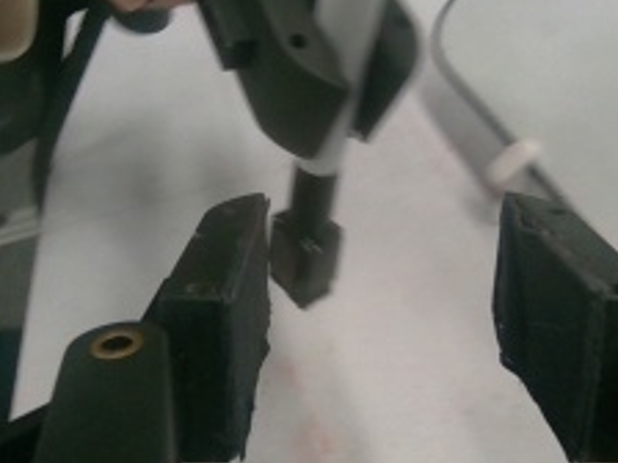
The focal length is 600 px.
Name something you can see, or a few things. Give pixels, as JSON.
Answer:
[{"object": "cap", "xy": [304, 252]}]

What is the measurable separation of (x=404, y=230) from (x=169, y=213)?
0.118 m

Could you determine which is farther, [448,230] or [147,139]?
[147,139]

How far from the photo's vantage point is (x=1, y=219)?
1504 mm

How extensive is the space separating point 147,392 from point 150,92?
35.1cm

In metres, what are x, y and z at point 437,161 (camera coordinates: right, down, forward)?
(0.064, -0.035, 0.297)

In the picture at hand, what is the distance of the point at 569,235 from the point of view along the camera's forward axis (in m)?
0.084

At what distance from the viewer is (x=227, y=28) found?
125 millimetres

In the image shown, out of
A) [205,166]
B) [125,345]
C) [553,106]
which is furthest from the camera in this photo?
[205,166]

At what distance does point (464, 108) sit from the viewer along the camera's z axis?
12.67 inches

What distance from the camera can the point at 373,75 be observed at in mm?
127

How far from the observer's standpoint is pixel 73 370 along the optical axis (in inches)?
2.65

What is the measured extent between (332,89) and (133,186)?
9.06 inches

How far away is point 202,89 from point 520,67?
0.200m

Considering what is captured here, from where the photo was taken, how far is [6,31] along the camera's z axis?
24.8 cm

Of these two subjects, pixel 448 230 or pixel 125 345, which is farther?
pixel 448 230

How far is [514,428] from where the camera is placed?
20.1cm

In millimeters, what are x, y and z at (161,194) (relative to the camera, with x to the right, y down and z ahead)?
(-77, -20, 316)
